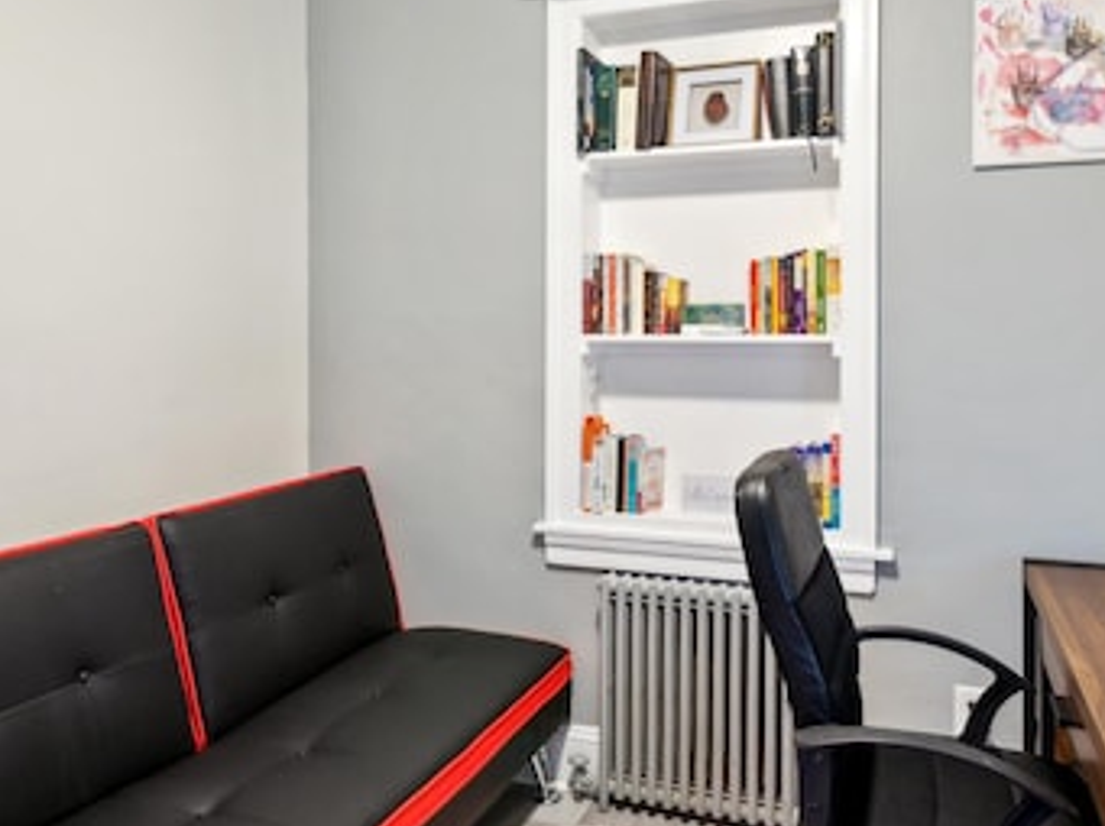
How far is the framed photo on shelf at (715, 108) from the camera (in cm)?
252.5
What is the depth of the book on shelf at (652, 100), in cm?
252.0
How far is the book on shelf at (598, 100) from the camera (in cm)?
255.7
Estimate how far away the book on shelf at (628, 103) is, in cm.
259.0
